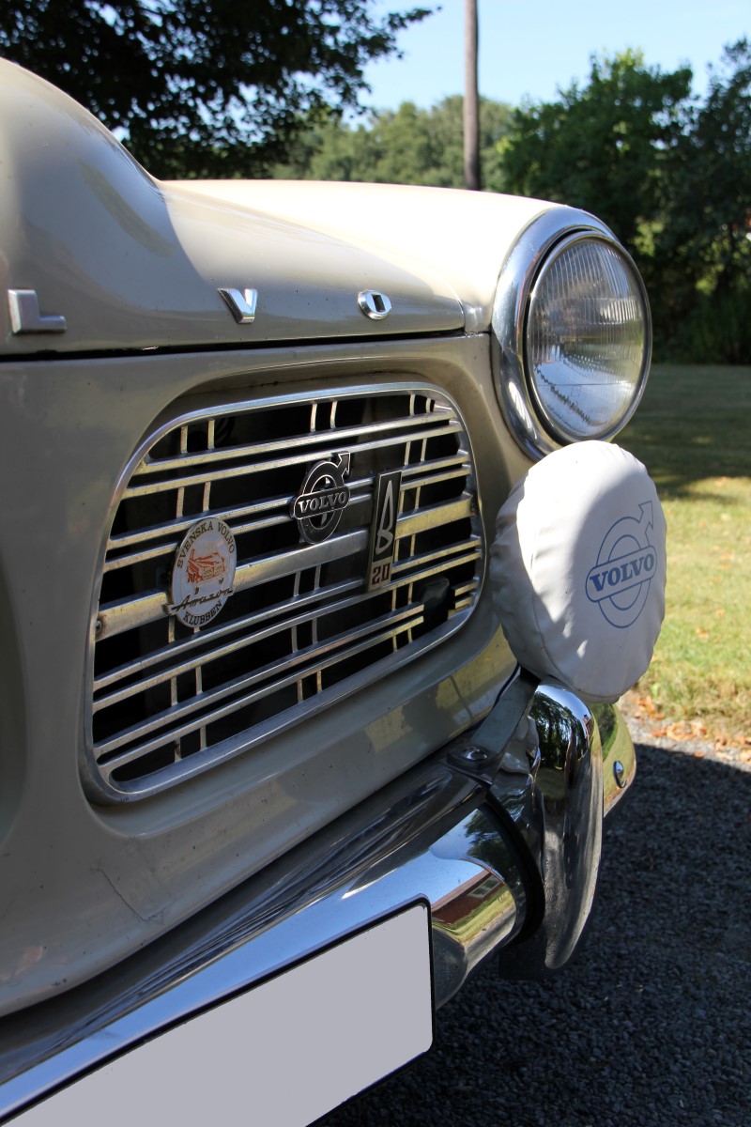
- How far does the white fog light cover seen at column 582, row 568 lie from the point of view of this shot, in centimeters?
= 126.3
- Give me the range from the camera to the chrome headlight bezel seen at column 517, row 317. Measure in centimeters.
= 137.2
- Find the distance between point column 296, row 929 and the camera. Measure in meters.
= 1.100
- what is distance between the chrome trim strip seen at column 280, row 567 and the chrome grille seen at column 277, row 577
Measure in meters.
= 0.009
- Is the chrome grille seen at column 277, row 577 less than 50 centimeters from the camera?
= No.
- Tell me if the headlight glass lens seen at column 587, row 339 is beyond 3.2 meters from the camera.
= No.
